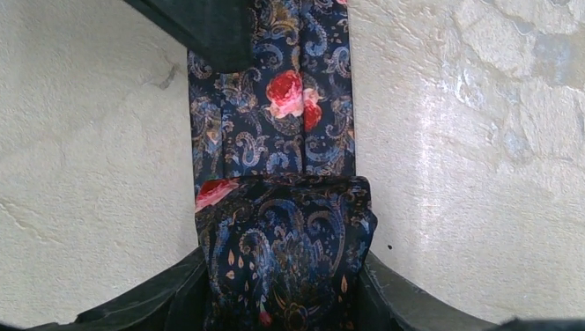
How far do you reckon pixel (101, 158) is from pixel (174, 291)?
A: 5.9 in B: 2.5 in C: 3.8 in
C

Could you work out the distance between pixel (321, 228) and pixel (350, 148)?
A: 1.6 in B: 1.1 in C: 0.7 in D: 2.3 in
D

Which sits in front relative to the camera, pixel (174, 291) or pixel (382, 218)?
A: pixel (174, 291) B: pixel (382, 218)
A

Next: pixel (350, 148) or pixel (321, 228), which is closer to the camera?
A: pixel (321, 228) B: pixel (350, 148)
A

